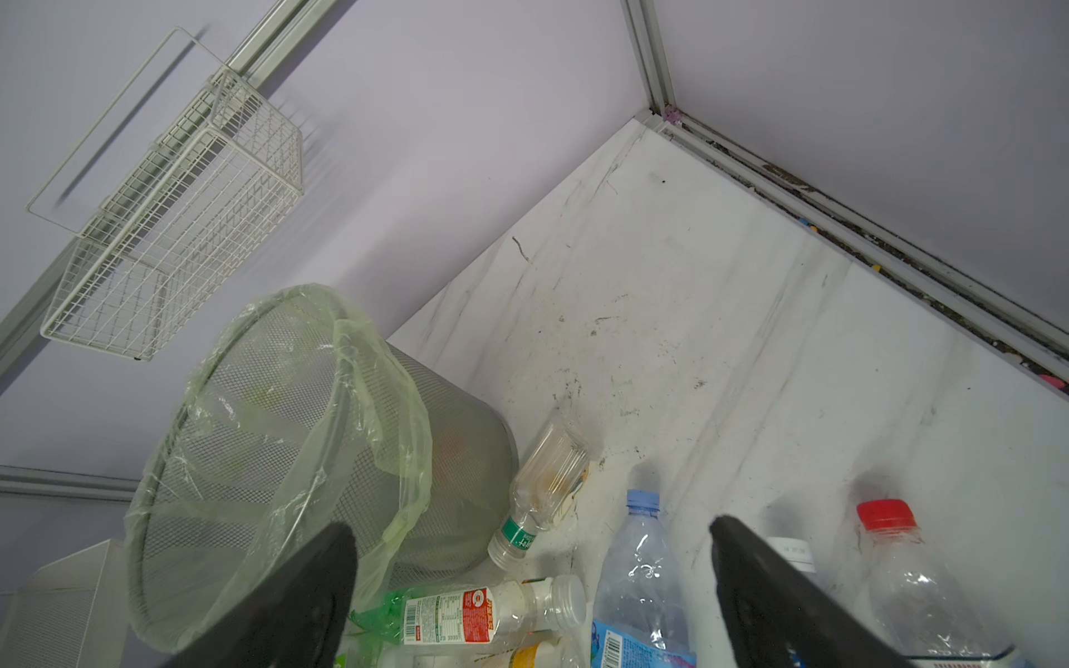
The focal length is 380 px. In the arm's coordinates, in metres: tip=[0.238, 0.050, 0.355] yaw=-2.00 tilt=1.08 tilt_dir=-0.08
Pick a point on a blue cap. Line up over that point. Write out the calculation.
Blue cap: pixel (640, 499)
Going straight down, the gripper lands at: (721, 543)
Error right in the image: about -0.058 m
Error up in the image: about 0.035 m
Image right, in the arm's axes = (cos(yaw), sin(yaw)) = (cos(-2.00), sin(-2.00)) = (-0.416, -0.909)
Image up, in the arm's axes = (-sin(yaw), cos(yaw)) = (0.909, -0.416)
Move = error right * image right + error up * image up = -0.058 * (-0.416, -0.909) + 0.035 * (0.909, -0.416) = (0.056, 0.038) m
Target = tip + move = (0.238, 0.050) + (0.056, 0.038) = (0.294, 0.088) m
Length of the move = sqrt(0.056^2 + 0.038^2) = 0.068 m
Lined up before moving (within 0.02 m)? 0.068 >= 0.02, so no
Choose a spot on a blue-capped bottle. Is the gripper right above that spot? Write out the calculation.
Blue-capped bottle: pixel (640, 618)
Going straight down, the gripper lands at: (721, 543)
Error right in the image: about -0.071 m
Error up in the image: about -0.052 m
Image right, in the arm's axes = (cos(yaw), sin(yaw)) = (cos(-2.00), sin(-2.00)) = (-0.416, -0.909)
Image up, in the arm's axes = (-sin(yaw), cos(yaw)) = (0.909, -0.416)
Move = error right * image right + error up * image up = -0.071 * (-0.416, -0.909) + (-0.052) * (0.909, -0.416) = (-0.018, 0.086) m
Target = tip + move = (0.238, 0.050) + (-0.018, 0.086) = (0.220, 0.136) m
Length of the move = sqrt((-0.018)^2 + 0.086^2) = 0.088 m
Lined up (within 0.02 m)? 0.088 >= 0.02, so no
